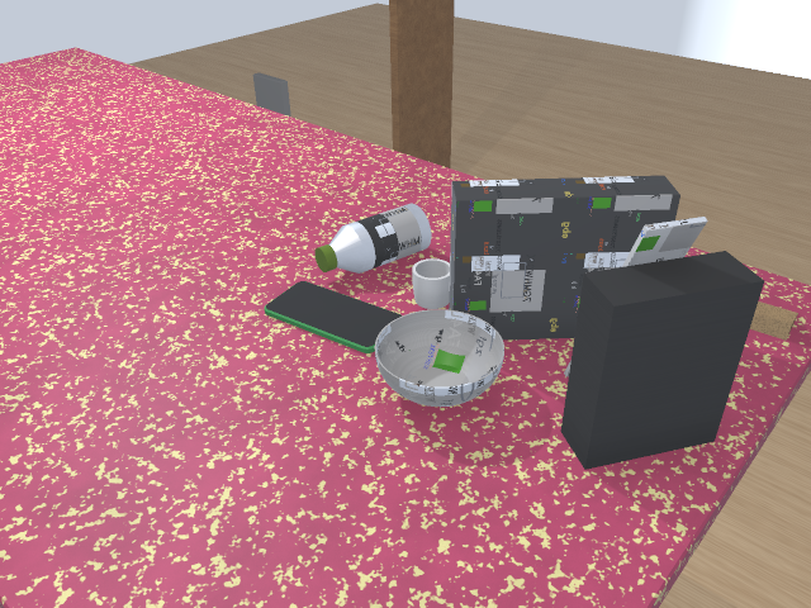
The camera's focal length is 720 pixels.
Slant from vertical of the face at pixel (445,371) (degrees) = 89°
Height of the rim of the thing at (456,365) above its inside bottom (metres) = 0.045m
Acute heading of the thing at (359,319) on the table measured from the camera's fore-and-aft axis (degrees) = 57°
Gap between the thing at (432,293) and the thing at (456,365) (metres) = 0.068m
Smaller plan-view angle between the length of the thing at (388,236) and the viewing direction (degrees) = 55°
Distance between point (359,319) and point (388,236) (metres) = 0.125m
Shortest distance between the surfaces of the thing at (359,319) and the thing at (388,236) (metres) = 0.018m
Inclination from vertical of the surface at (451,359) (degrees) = 56°
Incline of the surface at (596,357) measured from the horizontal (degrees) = 90°
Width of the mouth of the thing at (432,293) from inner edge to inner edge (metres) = 0.038m
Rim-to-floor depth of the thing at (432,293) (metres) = 0.037m
